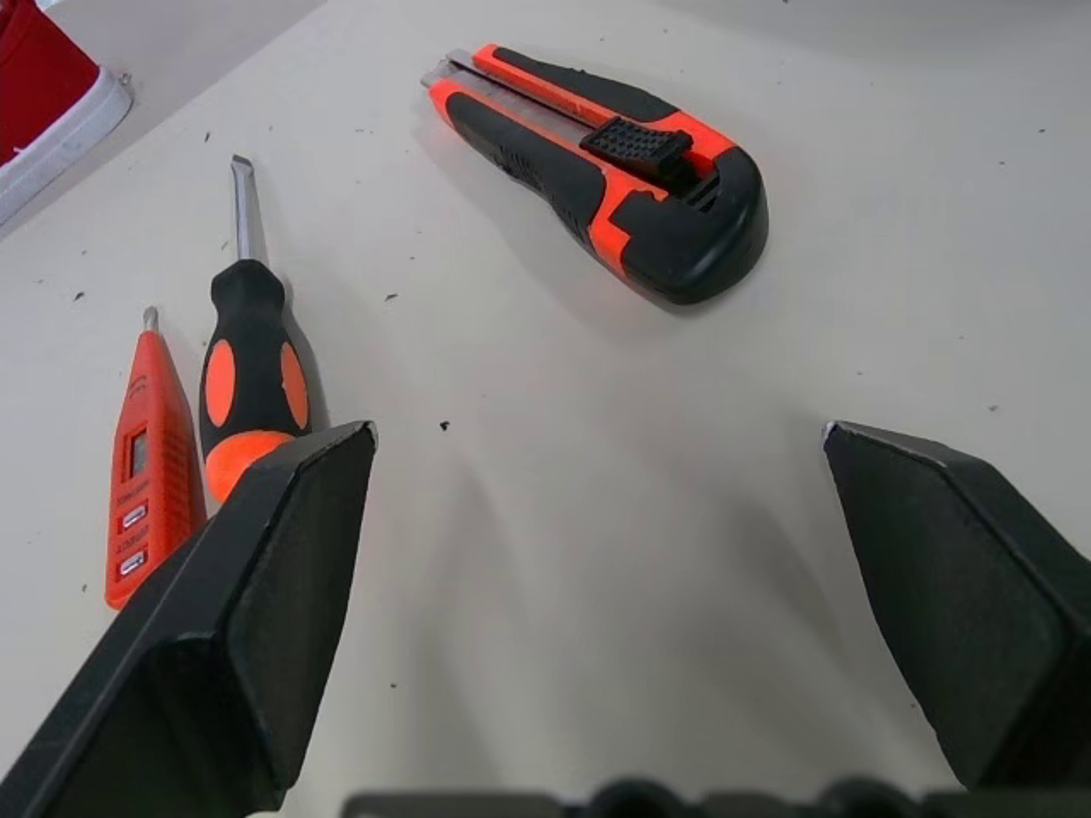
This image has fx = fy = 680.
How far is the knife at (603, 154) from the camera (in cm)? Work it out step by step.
True size: about 3.6 cm
Edges: (556, 213), (651, 94)
Size in pixels = sqrt((651 - 556)^2 + (213 - 94)^2) = 152 px
Depth = focal length * true size / size in pixels = 680 * 3.6 / 152 = 16.1 cm
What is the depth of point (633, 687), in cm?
10.5
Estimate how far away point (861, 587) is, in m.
0.100
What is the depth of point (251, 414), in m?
0.146
